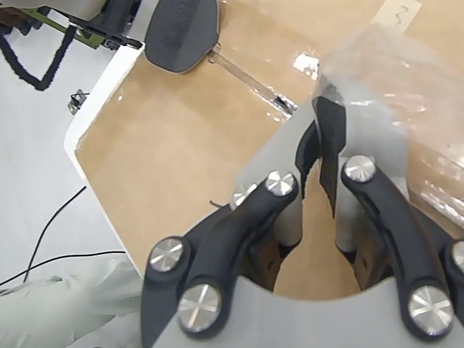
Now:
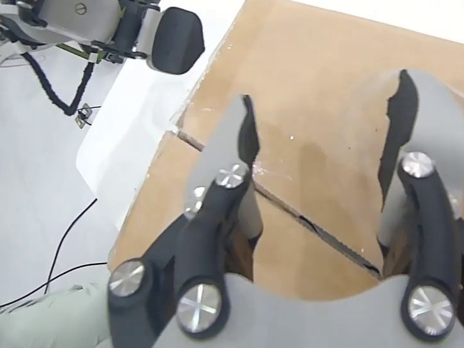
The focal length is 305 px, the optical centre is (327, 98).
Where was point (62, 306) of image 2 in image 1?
[39, 297]
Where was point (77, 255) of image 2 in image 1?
[60, 245]
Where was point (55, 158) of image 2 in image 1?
[44, 144]
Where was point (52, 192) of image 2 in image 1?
[39, 178]
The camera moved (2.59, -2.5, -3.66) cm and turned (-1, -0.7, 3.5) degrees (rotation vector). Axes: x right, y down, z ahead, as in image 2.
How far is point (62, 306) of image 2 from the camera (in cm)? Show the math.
In image 1: (39, 297)
Lens distortion: too large to triangulate
Depth ~ 60.7 cm
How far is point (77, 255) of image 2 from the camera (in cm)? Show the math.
In image 1: (60, 245)
Lens distortion: too large to triangulate
Depth ~ 130.7 cm
